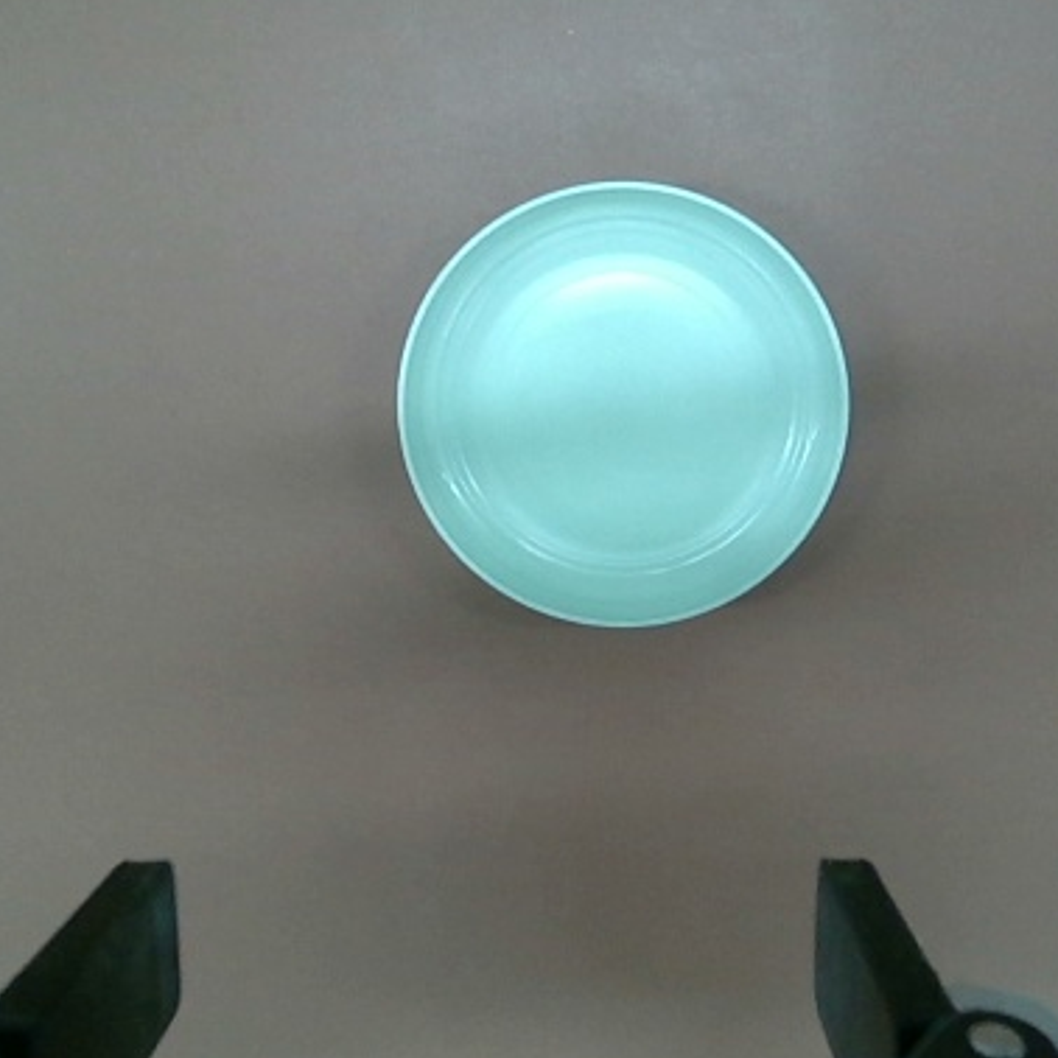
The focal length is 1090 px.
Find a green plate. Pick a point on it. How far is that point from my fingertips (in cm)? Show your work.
Where the fingertips would meet: pixel (500, 884), depth ≈ 16.4 cm
Green plate: pixel (625, 370), depth ≈ 49.1 cm
Ahead = object depth − fingertip depth = 49.1 − 16.4 = 32.7 cm
Right of the fingertips ≈ 3.6 cm
Down from the fingertips ≈ -10.9 cm
Distance = √(ahead² + right² + down²) = √(32.7² + 3.6² + (-10.9)²) = 34.7 cm
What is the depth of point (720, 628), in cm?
52.2
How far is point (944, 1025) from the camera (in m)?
0.110
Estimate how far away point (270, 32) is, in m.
0.475
